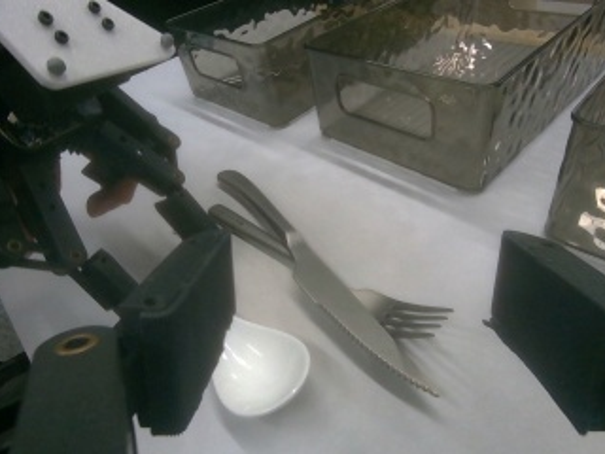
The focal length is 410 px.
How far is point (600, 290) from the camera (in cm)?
7.2
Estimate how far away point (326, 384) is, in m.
0.193
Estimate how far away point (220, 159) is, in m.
0.349
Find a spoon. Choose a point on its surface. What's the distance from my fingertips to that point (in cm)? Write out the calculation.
Where the fingertips would meet: at (359, 251), depth: about 11.2 cm
Spoon: at (263, 364), depth: about 20.5 cm
Ahead = object depth - fingertip depth = 20.5 - 11.2 = 9.3 cm
Right of the fingertips: about -4.0 cm
Down from the fingertips: about 6.2 cm
Total distance = sqrt(ahead^2 + right^2 + down^2) = sqrt(9.3^2 + (-4.0)^2 + 6.2^2) = 11.9 cm
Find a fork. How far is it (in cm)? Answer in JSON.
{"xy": [409, 318], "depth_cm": 21.1}
